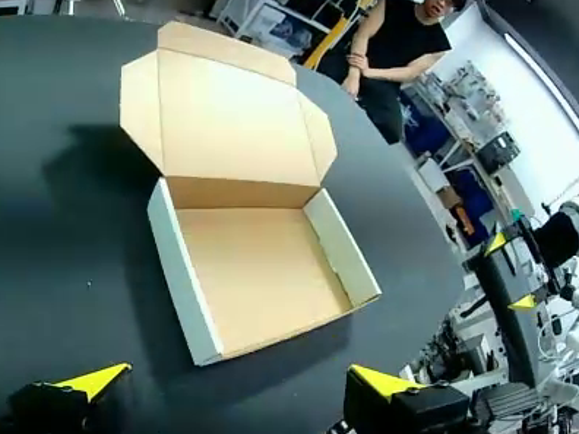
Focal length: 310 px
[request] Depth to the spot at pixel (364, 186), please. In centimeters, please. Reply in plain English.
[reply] Close to 52.9 centimetres.
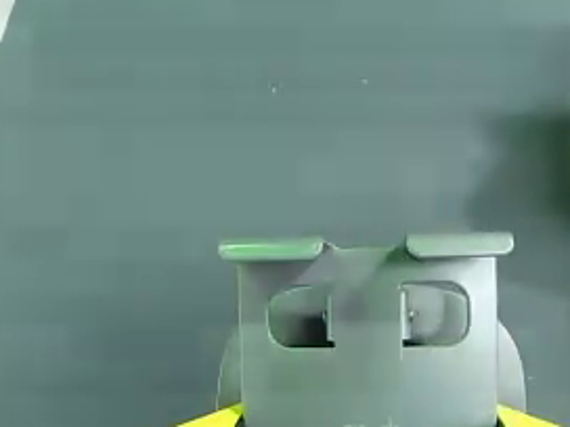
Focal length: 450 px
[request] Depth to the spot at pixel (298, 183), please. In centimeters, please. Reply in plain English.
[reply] Close to 28.2 centimetres.
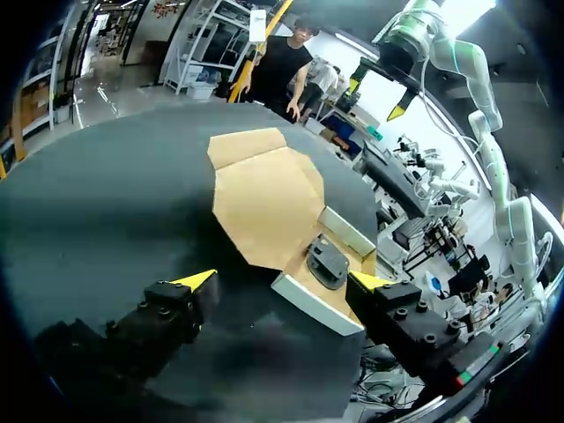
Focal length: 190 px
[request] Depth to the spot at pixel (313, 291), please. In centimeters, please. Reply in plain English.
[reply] Close to 25.1 centimetres.
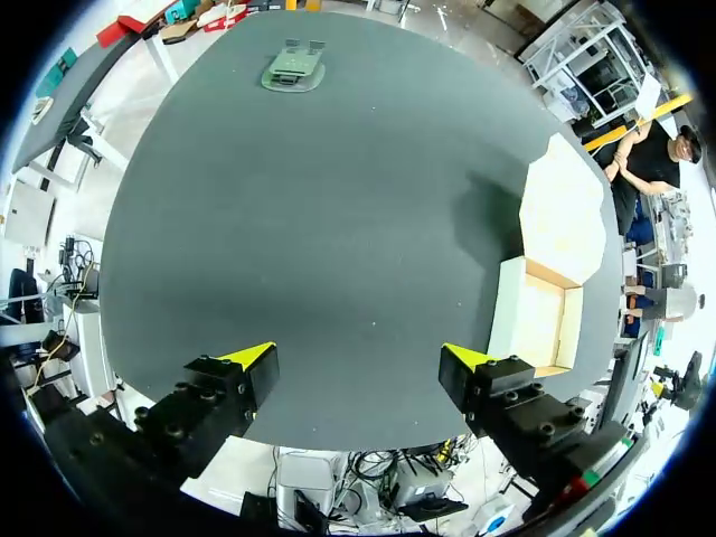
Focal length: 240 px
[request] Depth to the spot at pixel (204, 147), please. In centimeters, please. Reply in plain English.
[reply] Close to 20.5 centimetres.
